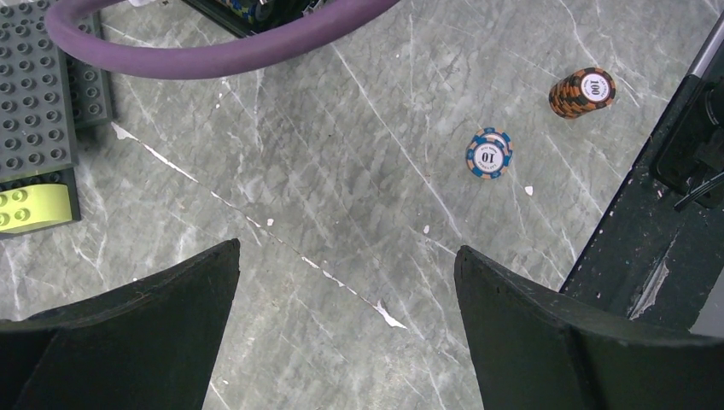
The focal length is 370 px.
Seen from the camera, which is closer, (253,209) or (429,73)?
(253,209)

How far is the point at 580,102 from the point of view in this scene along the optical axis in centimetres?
33.2

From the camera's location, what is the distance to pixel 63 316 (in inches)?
2.91

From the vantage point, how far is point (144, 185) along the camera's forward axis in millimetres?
334

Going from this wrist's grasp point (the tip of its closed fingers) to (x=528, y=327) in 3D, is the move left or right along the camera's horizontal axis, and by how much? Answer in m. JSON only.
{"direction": "right", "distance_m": 0.044}

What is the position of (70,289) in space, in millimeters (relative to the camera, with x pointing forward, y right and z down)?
(320, -255, 72)

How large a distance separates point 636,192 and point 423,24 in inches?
10.45

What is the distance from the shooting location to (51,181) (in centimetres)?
31.2

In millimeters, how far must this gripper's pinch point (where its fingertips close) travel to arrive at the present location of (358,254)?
188

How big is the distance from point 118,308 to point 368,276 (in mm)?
263

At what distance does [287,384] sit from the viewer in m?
0.32

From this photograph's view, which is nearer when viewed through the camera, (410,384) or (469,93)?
(410,384)

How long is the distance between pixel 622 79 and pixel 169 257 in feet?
1.55

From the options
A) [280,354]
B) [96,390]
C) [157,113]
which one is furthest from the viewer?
[157,113]

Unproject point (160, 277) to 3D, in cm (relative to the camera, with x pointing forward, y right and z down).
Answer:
(10.4, -5.7, 2.0)

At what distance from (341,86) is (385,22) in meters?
0.08

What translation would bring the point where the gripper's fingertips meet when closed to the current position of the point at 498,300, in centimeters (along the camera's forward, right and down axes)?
(-4.8, 4.4, 0.8)

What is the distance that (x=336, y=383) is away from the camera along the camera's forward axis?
1.050 ft

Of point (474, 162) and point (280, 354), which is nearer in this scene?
point (280, 354)

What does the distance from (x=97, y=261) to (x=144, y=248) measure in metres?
0.04

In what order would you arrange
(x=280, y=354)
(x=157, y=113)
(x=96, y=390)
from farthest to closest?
(x=157, y=113) > (x=280, y=354) > (x=96, y=390)

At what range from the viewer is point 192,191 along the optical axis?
13.21 inches

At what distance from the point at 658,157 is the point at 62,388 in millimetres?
454

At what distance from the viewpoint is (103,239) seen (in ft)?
1.07

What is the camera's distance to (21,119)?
0.29 meters

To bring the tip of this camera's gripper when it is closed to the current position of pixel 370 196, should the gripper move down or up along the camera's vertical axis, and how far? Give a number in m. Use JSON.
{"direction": "up", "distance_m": 0.028}

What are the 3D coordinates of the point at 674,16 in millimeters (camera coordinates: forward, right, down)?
(381, 328, -199)
